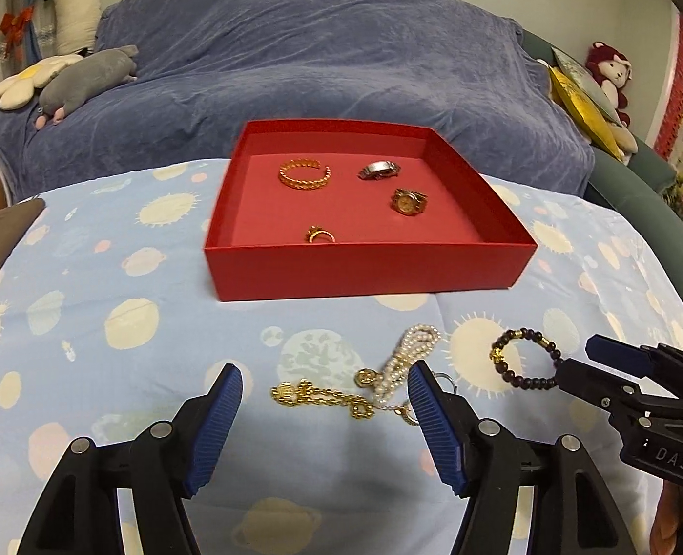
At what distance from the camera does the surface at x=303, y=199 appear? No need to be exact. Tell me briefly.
Approximately 29 cm.
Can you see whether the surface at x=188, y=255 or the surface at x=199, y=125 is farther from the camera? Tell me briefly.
I'd go with the surface at x=199, y=125.
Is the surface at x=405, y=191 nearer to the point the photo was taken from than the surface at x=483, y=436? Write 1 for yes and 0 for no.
0
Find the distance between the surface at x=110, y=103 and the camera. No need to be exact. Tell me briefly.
The depth is 58 cm.
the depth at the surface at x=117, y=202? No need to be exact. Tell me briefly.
Somewhere near 26 cm.
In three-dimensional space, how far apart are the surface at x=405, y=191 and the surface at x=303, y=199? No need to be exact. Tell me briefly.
That's roughly 10 cm.
